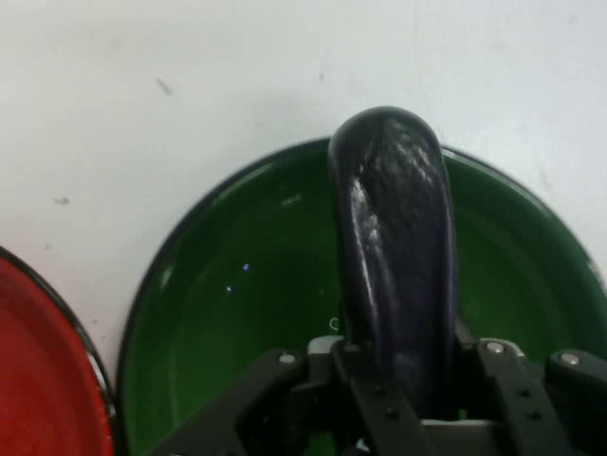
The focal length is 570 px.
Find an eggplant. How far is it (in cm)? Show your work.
Location: (396, 256)
Edges: (339, 267), (455, 256)
Size in pixels = sqrt((455 - 339)^2 + (267 - 256)^2) = 117 px
Real size ≈ 3.2 cm
Distance from the camera = focal length * real size / size in pixels = 570 * 3.2 / 117 = 15.6 cm
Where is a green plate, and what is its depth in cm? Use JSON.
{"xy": [237, 314], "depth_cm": 28.1}
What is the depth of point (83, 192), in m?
0.300
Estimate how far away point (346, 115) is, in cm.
30.9
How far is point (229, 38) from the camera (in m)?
0.318
